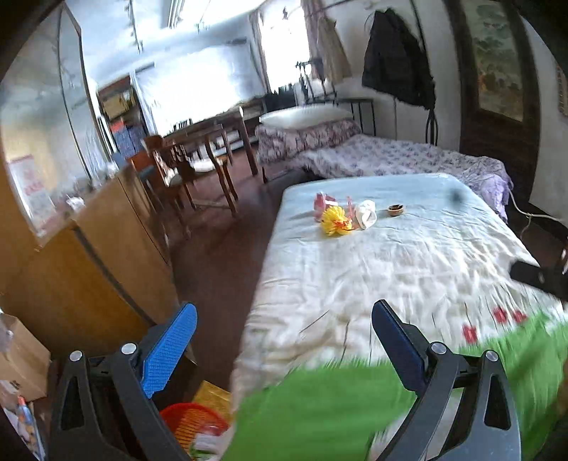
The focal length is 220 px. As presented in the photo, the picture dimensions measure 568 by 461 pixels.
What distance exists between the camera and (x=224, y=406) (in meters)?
0.432

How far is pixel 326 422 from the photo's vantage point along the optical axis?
123 mm

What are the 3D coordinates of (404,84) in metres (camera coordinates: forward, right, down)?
(0.853, 0.669, -0.882)

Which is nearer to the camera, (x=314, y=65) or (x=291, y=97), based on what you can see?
(x=314, y=65)

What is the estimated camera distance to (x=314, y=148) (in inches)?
56.06

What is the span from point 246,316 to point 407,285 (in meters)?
0.779

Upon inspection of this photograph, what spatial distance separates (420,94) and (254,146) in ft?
8.036

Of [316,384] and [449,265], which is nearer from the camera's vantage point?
[316,384]

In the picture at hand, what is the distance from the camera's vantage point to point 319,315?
244mm

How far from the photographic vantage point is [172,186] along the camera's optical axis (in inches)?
49.81

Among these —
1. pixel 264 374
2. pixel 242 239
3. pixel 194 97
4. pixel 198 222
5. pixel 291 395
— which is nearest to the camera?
pixel 291 395

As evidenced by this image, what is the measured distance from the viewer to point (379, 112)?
1.577m

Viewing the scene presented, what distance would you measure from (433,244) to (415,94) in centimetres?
131.0

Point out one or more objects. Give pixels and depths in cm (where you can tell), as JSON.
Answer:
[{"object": "red basket", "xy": [194, 424]}, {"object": "wooden cabinet", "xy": [107, 255], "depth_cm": 44.2}, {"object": "green blanket", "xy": [320, 415], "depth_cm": 12.9}, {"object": "bed", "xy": [408, 255], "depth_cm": 28.6}, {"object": "pink-red wrapper", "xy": [321, 203]}, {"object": "yellow wrapper", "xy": [336, 221], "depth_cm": 35.1}]

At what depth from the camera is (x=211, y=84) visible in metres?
2.591

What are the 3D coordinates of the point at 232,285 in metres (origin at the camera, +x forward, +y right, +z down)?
(1.062, -0.266, 0.223)

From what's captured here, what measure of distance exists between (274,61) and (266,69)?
199 millimetres

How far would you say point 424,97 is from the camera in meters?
0.984
